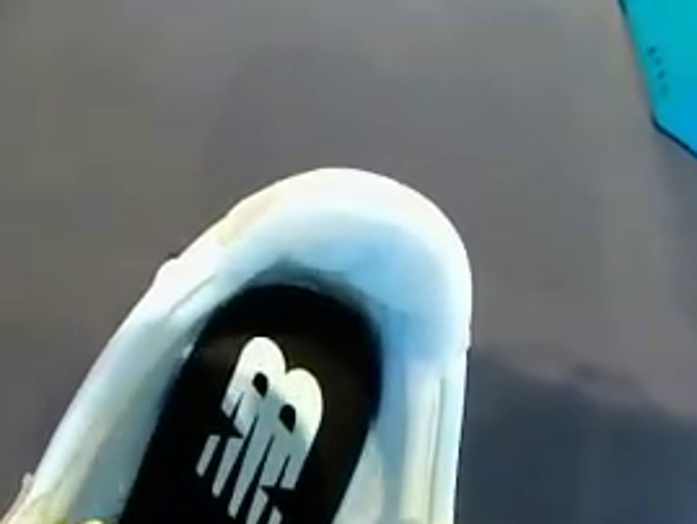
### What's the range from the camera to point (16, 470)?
approx. 15.5 cm

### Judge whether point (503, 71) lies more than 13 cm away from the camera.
yep

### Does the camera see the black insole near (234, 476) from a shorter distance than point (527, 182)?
yep

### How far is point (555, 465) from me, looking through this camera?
approx. 23.4 cm

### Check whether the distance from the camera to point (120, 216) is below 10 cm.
nope

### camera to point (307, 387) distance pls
approx. 15.0 cm

